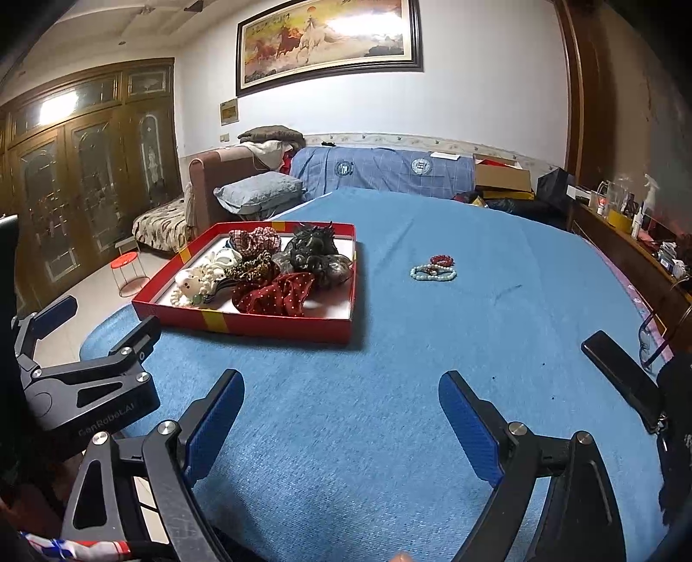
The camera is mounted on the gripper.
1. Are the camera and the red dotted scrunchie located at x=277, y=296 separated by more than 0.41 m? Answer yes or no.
no
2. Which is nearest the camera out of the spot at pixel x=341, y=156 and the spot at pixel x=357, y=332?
spot at pixel x=357, y=332
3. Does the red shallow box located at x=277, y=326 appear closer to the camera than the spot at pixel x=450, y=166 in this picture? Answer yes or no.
yes
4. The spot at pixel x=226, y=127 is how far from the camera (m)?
2.506
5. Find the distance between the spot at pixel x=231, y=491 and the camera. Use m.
0.132
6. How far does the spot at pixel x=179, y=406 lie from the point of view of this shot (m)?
0.182
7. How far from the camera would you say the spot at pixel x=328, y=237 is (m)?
0.348
